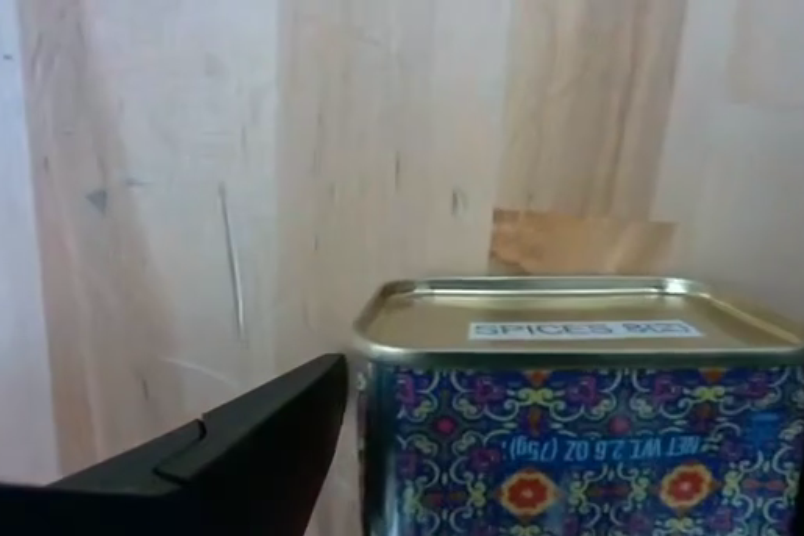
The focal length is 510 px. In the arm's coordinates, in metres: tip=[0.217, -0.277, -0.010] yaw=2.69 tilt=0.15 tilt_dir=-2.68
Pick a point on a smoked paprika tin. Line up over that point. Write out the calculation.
Smoked paprika tin: at (584, 403)
Spot straight below the gripper: (525, 374)
Gap right in the picture ≈ 0.001 m
Gap up in the picture ≈ 0.013 m (measured parallel to the ground, though from here the point appears below the landing spot)
Picture right, in the arm's axes = (cos(yaw), sin(yaw)) = (cos(2.69), sin(2.69)) = (-0.900, 0.436)
Picture up, in the arm's axes = (-sin(yaw), cos(yaw)) = (-0.436, -0.900)
Move = gap right × picture right + gap up × picture up = 0.001 × (-0.900, 0.436) + 0.013 × (-0.436, -0.900) = (-0.007, -0.011) m
New position = tip + move = (0.217, -0.277) + (-0.007, -0.011) = (0.210, -0.288) m
Distance to move = √((-0.007)² + (-0.011)²) = 0.013 m
Lined up before moving (within 0.02 m)? 0.013 < 0.02, so yes
